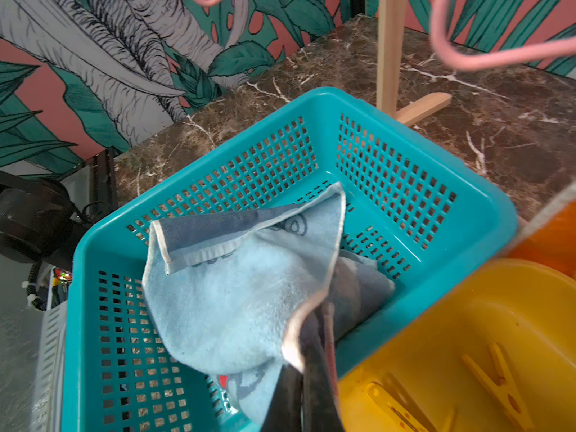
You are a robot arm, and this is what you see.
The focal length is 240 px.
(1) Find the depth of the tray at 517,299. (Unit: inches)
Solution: About 8 in.
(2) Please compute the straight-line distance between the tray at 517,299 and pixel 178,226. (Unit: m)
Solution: About 0.35 m.
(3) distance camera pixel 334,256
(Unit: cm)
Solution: About 24 cm.
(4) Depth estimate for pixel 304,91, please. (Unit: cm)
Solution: About 52 cm.
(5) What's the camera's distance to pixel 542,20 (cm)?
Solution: About 37 cm.
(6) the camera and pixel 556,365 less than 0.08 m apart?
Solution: Nope.
